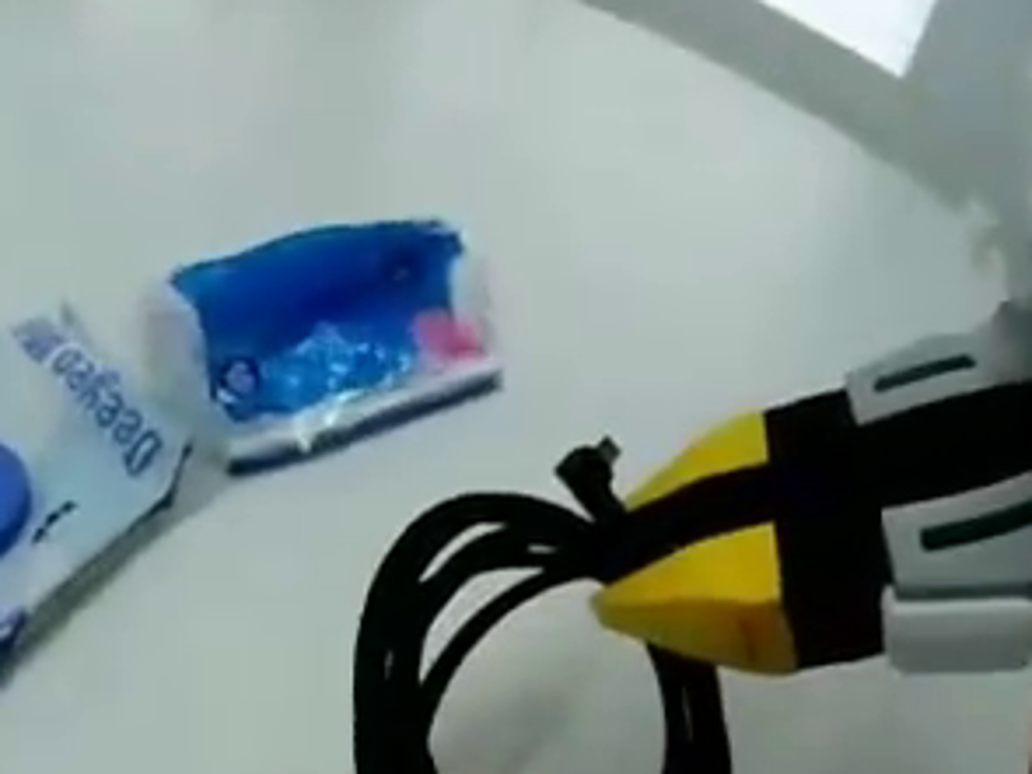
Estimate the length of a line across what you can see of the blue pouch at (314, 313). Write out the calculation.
Actual size ≈ 7.6 cm
Edges: (290, 236), (352, 433)
Apparent size = √((352 − 290)² + (433 − 236)²) = 207 px
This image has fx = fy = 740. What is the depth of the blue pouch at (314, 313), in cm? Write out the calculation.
Depth = focal length × actual size / apparent size = 740 × 7.6 / 207 = 27.2 cm
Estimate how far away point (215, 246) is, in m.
0.320
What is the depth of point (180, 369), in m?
0.263
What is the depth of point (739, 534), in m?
0.151
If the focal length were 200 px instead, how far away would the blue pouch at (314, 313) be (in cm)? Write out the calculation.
Depth = focal length × actual size / apparent size = 200 × 7.6 / 207 = 7.3 cm
